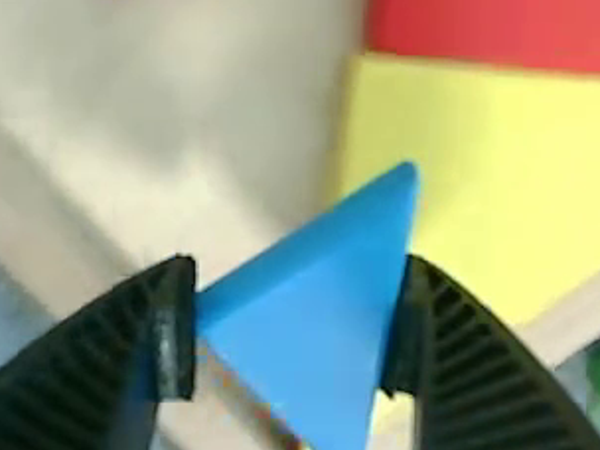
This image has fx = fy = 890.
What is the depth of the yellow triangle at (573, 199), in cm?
13.8
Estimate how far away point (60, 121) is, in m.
0.133
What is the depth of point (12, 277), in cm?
14.2
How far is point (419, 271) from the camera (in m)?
0.114
